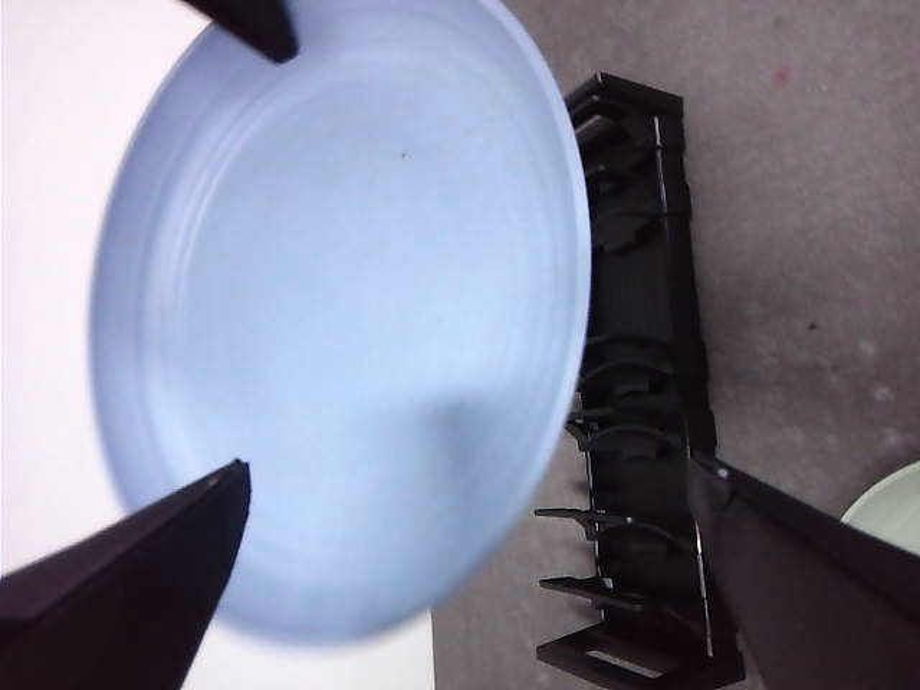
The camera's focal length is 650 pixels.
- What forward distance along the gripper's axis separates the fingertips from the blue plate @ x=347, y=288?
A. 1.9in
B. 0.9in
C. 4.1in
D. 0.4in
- C. 4.1in
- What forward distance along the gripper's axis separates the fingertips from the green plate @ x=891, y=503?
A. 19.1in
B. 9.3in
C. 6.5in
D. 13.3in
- C. 6.5in
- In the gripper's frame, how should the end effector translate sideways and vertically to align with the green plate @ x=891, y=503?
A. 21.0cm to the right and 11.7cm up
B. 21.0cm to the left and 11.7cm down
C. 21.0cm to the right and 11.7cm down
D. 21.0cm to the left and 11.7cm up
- C. 21.0cm to the right and 11.7cm down
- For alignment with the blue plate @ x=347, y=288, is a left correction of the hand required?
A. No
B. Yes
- B. Yes
